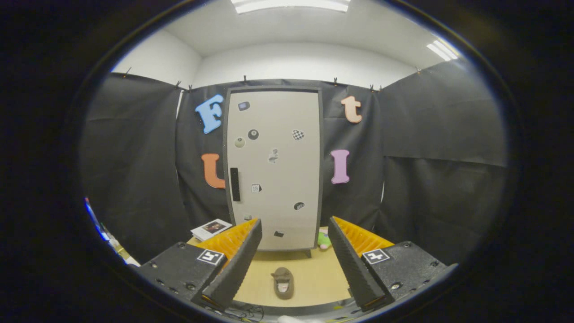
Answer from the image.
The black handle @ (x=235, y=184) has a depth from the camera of 54.7 cm.
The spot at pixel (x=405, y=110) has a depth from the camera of 82.1 cm.
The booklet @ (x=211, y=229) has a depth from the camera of 76.0 cm.
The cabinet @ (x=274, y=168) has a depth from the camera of 55.5 cm.
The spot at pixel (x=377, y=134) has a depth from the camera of 116.3 cm.
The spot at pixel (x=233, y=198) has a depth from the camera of 55.6 cm.
